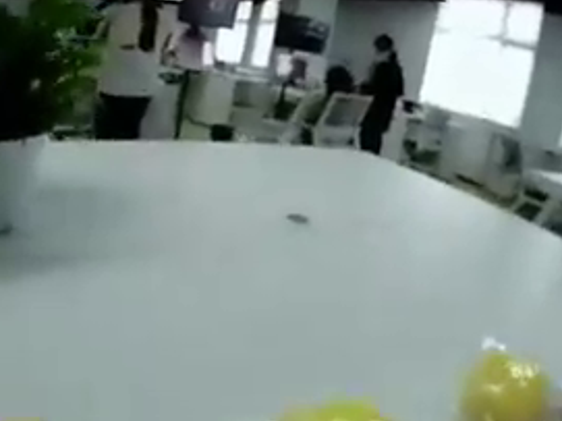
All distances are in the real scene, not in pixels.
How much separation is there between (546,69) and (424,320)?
4.584 m

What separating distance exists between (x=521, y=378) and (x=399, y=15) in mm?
5889

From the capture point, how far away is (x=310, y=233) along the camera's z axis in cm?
67.4

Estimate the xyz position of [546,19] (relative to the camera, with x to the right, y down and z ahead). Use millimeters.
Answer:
(2845, -2108, 3793)

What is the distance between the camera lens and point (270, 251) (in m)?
0.586

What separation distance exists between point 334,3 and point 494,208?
18.321 feet

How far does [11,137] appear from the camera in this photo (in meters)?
0.459

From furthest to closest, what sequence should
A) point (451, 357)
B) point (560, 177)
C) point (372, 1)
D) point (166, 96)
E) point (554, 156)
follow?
1. point (372, 1)
2. point (554, 156)
3. point (166, 96)
4. point (560, 177)
5. point (451, 357)

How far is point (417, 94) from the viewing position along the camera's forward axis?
202.82 inches

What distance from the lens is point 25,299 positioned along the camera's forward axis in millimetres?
375

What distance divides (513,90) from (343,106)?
93.52 inches

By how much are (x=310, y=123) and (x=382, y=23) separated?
3288mm

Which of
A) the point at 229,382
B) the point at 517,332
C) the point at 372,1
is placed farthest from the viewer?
the point at 372,1

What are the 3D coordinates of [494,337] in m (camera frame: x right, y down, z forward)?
(0.252, 0.149, 0.459)

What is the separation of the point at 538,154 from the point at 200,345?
4.428m

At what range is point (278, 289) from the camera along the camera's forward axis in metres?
0.492

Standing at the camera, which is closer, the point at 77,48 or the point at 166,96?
the point at 77,48

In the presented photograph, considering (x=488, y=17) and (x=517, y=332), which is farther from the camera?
(x=488, y=17)

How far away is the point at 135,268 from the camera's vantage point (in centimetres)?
48.0

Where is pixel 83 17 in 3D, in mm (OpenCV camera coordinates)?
(-261, -255, 496)

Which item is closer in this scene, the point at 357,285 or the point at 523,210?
the point at 357,285

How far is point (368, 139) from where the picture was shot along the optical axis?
3577 mm

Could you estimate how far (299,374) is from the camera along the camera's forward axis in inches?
14.17
